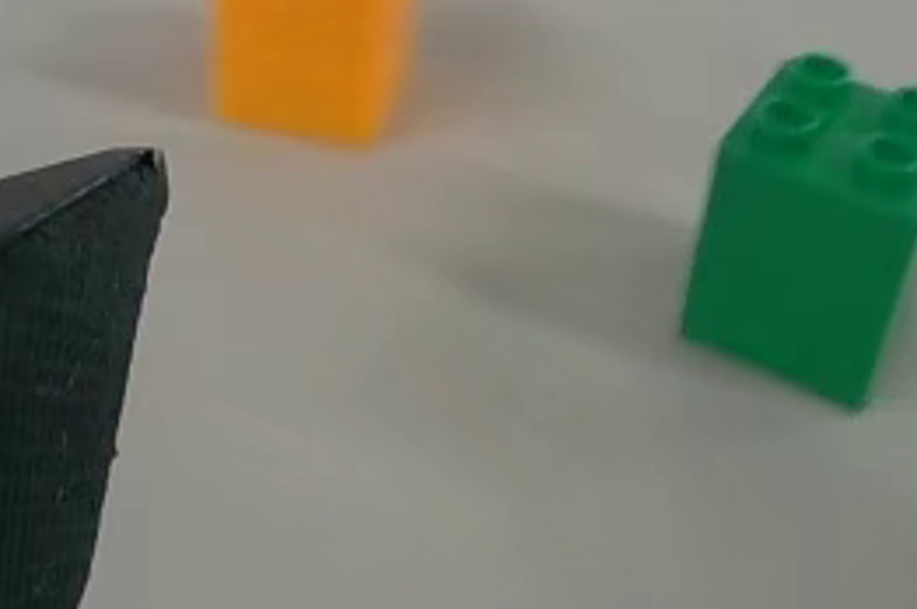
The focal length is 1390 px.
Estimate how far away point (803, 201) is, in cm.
20.1
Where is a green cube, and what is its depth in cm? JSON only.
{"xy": [831, 169], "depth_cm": 20.3}
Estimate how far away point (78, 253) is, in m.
0.085
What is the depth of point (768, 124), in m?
0.204
